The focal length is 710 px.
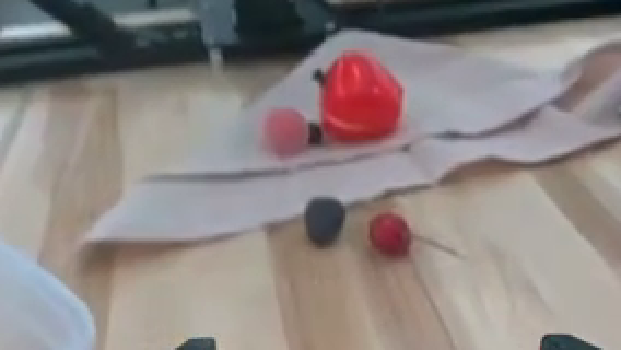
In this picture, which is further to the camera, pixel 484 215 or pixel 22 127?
pixel 22 127

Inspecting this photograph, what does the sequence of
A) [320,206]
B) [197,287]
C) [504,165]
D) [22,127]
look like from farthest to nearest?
1. [22,127]
2. [504,165]
3. [320,206]
4. [197,287]

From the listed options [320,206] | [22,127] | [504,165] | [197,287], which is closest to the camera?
[197,287]

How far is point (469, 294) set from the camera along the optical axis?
0.36m

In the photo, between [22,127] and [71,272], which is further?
[22,127]

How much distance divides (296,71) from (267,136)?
13.0 centimetres

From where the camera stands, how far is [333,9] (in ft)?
2.48

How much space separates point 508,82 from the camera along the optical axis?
0.56m

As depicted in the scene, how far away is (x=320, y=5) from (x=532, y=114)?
0.26 metres

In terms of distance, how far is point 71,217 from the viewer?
17.78 inches

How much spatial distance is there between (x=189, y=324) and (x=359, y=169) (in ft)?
0.56

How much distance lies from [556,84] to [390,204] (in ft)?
0.64

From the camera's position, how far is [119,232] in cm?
40.8

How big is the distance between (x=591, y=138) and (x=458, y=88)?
0.12 meters

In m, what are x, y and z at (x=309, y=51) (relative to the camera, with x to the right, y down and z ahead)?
(-0.001, -0.115, 0.680)

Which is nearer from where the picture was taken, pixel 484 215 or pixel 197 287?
pixel 197 287

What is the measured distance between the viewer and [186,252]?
16.09 inches

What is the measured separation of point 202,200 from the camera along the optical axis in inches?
17.49

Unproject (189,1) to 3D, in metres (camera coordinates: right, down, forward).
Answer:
(-0.126, -0.179, 0.755)

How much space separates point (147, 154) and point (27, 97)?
0.18 metres

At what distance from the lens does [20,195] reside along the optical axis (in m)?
0.48

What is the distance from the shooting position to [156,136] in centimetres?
54.7

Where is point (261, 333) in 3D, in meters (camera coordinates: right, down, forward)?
(-0.024, 0.079, 0.346)
